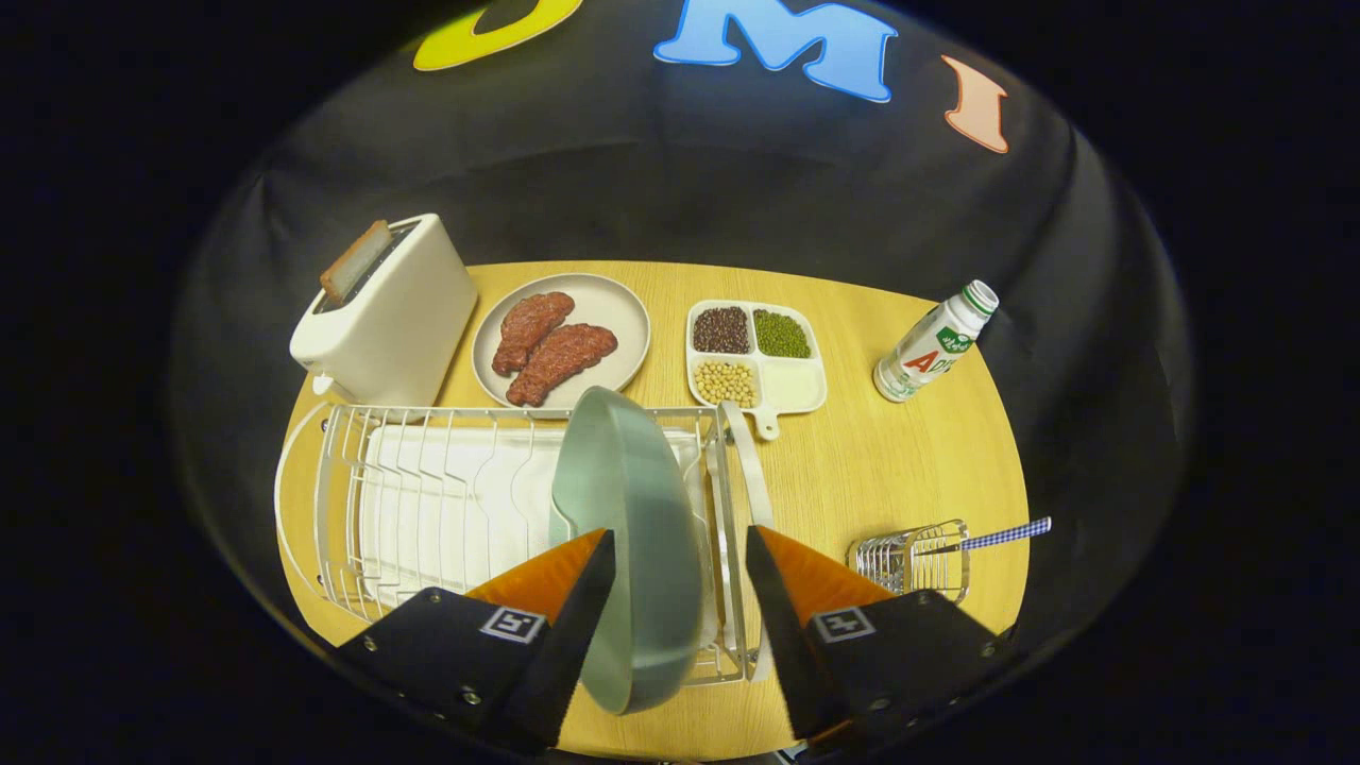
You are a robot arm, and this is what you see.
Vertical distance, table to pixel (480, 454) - 1.7 cm
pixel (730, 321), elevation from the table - 1.5 cm
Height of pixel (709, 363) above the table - 1.6 cm
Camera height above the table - 31.2 cm
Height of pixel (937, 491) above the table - 0.0 cm
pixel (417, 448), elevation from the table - 2.0 cm
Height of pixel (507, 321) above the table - 2.8 cm
